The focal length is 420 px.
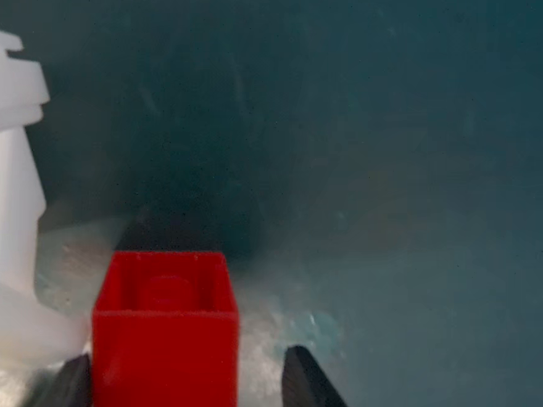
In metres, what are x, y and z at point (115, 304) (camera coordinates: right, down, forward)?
(-0.035, 0.021, 0.091)

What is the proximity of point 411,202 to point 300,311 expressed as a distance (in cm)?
4.3

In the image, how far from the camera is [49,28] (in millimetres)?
95

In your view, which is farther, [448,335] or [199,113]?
[448,335]

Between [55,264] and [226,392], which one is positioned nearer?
[226,392]

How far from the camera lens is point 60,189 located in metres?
0.105

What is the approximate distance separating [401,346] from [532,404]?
44mm

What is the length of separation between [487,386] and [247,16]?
12.5 centimetres

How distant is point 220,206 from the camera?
0.118m

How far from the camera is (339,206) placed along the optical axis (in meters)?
0.126

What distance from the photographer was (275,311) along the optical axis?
0.424 ft

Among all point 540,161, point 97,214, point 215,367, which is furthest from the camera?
point 540,161

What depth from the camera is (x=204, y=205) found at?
116 mm

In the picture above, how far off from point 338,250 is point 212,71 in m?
0.060

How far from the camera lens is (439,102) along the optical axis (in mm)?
126

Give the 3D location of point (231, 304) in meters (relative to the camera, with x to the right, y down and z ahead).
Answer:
(-0.009, 0.019, 0.091)

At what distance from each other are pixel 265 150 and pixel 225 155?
0.011 m

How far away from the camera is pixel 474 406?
151 mm

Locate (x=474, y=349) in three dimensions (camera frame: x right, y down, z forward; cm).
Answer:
(5.6, 3.9, 14.7)

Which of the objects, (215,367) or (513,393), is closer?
(215,367)

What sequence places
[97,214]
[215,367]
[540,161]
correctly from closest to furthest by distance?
[215,367] → [97,214] → [540,161]

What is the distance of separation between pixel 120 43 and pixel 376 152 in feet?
0.248

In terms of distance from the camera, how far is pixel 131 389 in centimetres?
8.5
